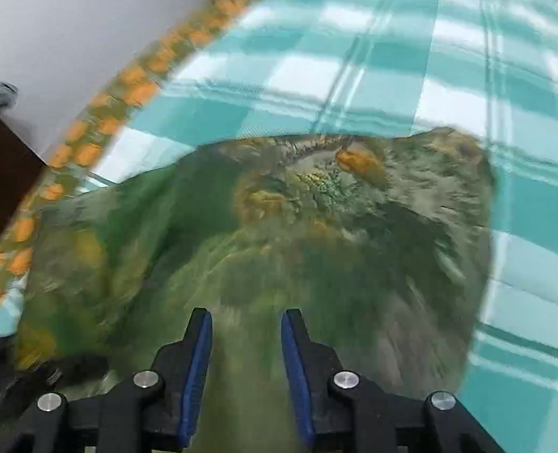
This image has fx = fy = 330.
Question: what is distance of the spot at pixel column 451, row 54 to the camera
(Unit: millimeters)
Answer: 335 millimeters

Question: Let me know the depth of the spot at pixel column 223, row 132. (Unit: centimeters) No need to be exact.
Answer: 35 centimeters

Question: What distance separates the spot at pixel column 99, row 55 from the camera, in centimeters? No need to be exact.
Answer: 154 centimeters

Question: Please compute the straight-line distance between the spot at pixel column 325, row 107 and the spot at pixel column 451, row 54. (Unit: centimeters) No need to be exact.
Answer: 20 centimeters

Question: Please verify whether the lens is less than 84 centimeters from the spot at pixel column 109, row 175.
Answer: yes

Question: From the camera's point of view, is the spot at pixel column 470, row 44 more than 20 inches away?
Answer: no

